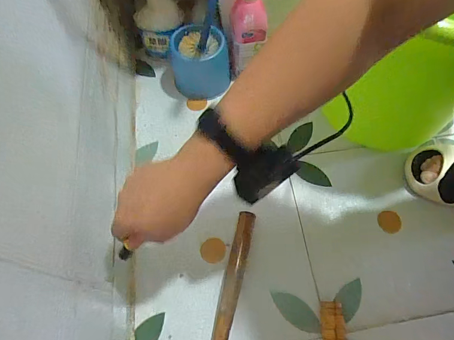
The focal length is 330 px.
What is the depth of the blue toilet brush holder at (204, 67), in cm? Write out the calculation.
Edge pixels: (198, 25), (198, 100)
Physical span ~ 14.8 cm
Apparent span = 100 - 25 = 75 px
Depth = focal length * physical span / apparent span = 330 * 14.8 / 75 = 65.1 cm
